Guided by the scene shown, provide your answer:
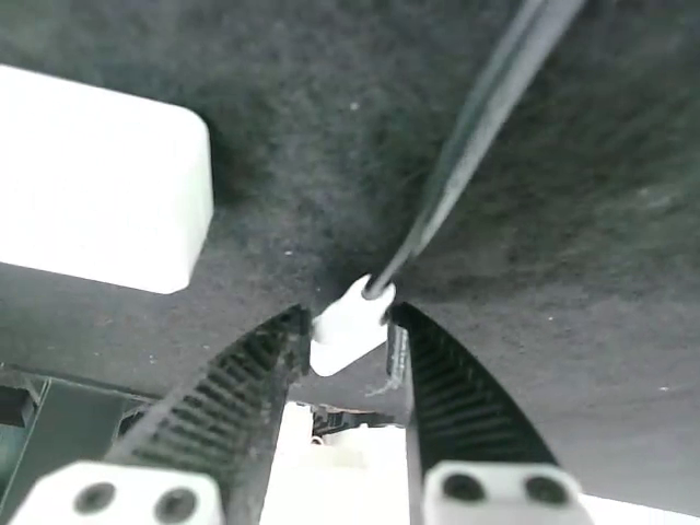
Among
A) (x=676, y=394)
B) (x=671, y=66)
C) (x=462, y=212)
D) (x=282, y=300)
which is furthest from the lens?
(x=676, y=394)

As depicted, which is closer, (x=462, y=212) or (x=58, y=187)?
(x=58, y=187)

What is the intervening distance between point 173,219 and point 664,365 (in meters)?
0.142

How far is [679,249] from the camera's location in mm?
96

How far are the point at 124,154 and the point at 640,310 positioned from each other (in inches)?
4.51

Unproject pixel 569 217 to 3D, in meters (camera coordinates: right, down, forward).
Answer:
(0.041, -0.007, 0.091)

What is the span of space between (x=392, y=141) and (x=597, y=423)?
0.174 m

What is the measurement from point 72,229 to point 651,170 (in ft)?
0.297

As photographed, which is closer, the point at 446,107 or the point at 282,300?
the point at 446,107

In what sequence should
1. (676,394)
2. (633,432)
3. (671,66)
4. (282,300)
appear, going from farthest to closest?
1. (633,432)
2. (676,394)
3. (282,300)
4. (671,66)

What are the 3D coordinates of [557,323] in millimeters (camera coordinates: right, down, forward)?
(55, 17, 128)

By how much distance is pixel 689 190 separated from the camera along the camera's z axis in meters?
0.082

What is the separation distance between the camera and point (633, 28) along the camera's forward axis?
0.061 meters

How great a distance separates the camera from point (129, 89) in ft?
0.254

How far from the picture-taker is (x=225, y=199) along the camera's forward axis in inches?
3.88

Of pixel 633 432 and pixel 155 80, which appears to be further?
pixel 633 432

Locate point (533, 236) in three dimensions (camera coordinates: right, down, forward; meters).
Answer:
(0.037, -0.004, 0.098)

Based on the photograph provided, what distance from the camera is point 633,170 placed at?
0.262 ft

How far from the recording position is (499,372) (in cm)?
16.1

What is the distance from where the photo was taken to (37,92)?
2.85 inches

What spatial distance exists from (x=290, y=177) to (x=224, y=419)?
4.6 cm

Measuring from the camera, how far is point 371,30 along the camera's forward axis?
64 millimetres
